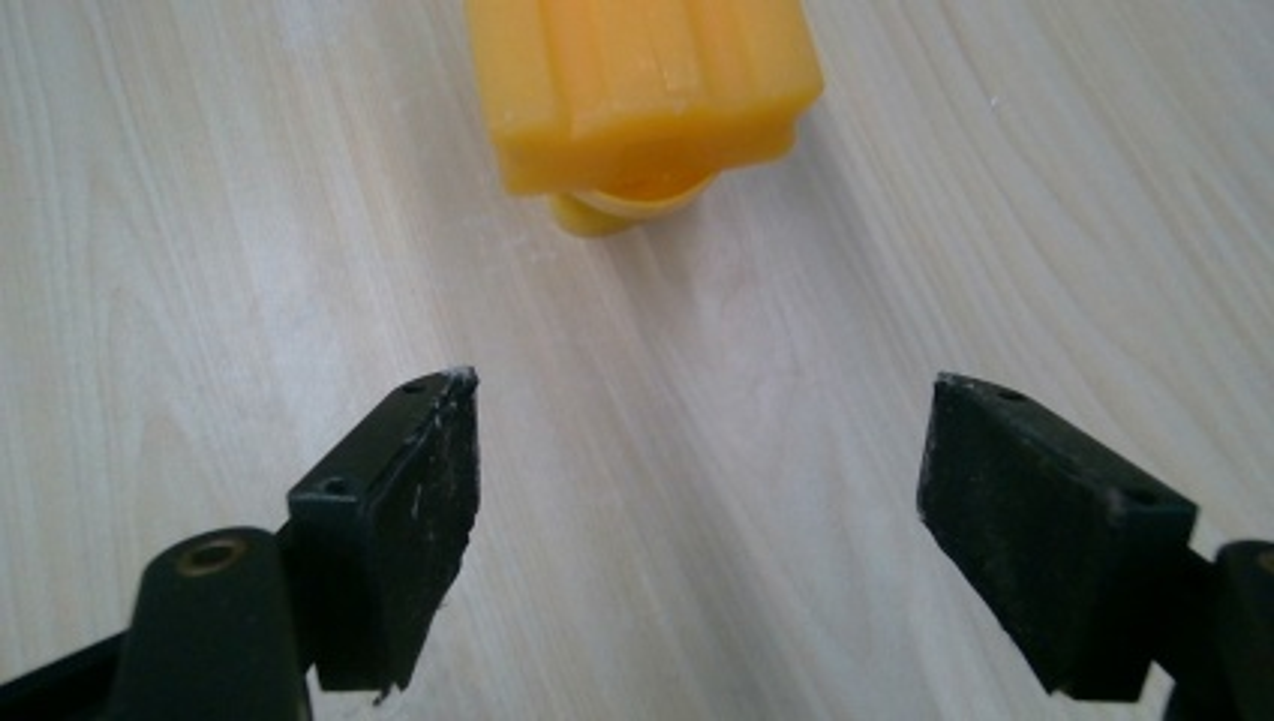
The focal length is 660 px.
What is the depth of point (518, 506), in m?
0.196
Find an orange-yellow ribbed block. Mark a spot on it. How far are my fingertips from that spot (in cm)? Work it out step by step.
Where the fingertips would meet: at (687, 398), depth ≈ 11.2 cm
Orange-yellow ribbed block: at (647, 94), depth ≈ 13.0 cm
Ahead = object depth - fingertip depth = 13.0 - 11.2 = 1.8 cm
Right of the fingertips ≈ -0.7 cm
Down from the fingertips ≈ -6.0 cm
Distance = √(ahead² + right² + down²) = √(1.8² + (-0.7)² + (-6.0)²) = 6.3 cm
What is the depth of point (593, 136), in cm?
13.3
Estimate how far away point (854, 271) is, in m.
0.220
